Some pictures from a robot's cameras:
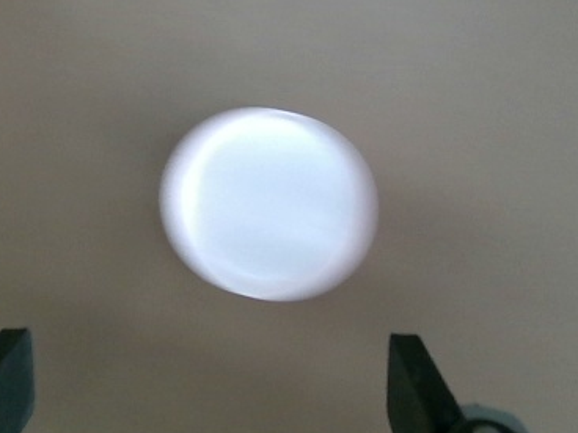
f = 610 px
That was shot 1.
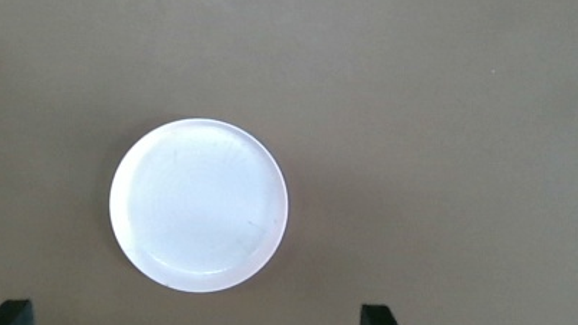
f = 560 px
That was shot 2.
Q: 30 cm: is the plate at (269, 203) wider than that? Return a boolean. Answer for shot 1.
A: false
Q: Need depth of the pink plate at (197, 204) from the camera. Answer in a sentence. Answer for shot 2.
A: The z-distance from the camera to the pink plate at (197, 204) is 59.6 cm.
